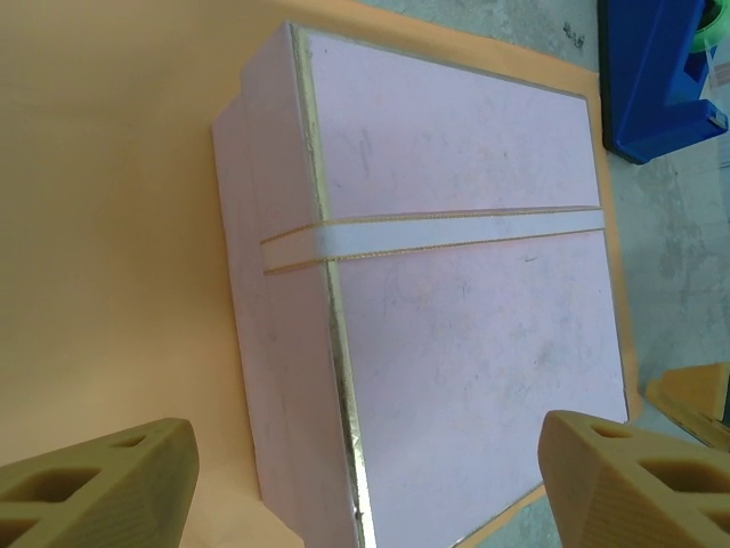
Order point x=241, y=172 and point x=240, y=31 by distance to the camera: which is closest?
point x=241, y=172
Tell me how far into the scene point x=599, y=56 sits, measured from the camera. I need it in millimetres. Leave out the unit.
360
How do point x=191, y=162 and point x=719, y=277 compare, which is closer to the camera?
point x=191, y=162
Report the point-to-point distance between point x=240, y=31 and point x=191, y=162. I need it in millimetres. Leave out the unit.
60
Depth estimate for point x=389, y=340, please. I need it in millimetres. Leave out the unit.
119
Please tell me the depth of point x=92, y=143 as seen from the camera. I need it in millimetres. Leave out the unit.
142
